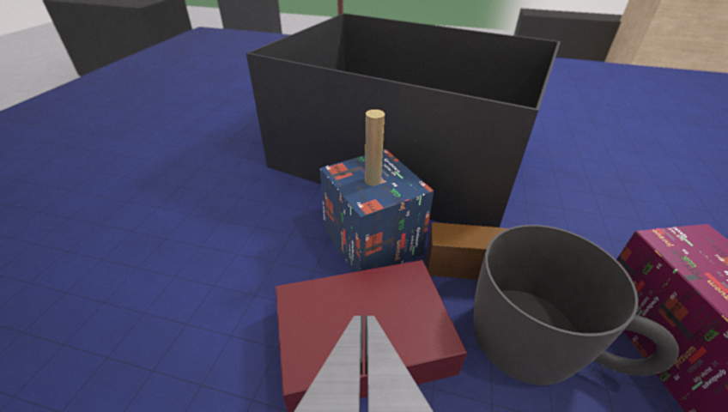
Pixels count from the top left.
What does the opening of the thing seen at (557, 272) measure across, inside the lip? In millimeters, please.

88

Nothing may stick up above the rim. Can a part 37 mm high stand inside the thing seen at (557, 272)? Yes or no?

Yes

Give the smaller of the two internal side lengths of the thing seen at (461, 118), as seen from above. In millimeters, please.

198

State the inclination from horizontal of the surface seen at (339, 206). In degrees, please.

90

